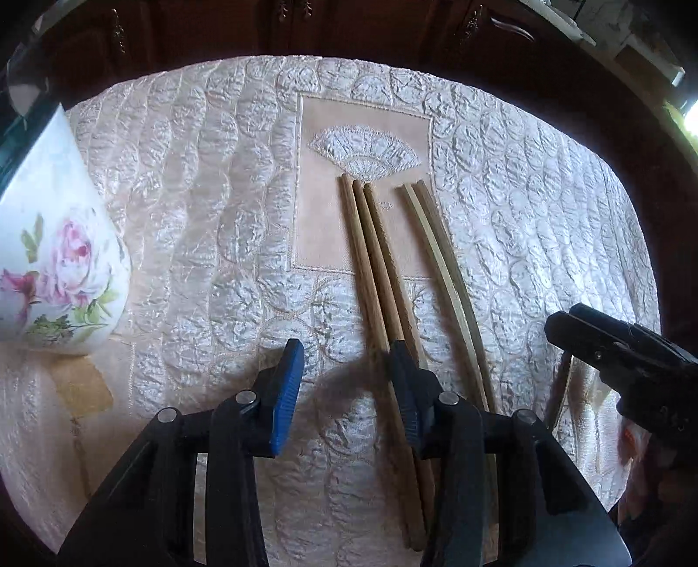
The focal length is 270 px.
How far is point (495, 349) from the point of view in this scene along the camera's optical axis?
0.145 m

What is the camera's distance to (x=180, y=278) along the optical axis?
0.436 feet

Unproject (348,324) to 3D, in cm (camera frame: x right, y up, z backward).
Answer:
(0.1, -2.0, -13.8)

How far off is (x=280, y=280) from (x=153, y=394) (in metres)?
0.095

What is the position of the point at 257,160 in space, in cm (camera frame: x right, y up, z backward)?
(-6.0, 8.5, -16.2)

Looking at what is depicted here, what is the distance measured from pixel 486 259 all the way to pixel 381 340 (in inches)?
3.83

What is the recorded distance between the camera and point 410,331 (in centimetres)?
14.0

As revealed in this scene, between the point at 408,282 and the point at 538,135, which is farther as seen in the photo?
the point at 538,135

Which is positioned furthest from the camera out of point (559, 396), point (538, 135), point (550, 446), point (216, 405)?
point (538, 135)

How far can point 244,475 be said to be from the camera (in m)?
0.050

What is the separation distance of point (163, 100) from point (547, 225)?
13.82 inches

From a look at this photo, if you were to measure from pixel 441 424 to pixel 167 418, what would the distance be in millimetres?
87

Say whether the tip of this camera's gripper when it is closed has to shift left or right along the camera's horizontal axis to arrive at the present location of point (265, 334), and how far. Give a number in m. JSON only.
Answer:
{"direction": "left", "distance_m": 0.040}

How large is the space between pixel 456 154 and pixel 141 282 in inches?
9.57

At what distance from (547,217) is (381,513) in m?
0.272

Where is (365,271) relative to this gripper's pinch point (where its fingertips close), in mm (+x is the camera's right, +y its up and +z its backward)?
(11, 43, -17)

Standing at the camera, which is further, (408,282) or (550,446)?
(408,282)

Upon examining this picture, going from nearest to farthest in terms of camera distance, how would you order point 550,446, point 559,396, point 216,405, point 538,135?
1. point 550,446
2. point 216,405
3. point 559,396
4. point 538,135

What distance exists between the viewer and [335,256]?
0.151 metres

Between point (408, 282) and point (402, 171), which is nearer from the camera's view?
point (408, 282)

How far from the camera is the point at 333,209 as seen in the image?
161 mm

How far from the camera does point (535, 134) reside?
191 millimetres

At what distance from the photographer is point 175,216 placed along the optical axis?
0.478 ft

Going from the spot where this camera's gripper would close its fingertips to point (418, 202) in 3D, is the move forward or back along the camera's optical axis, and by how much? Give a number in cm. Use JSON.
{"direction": "forward", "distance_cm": 4.4}

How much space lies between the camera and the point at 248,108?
156 millimetres

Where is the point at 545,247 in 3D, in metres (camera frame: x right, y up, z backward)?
(0.175, 0.033, -0.187)

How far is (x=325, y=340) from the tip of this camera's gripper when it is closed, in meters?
0.012
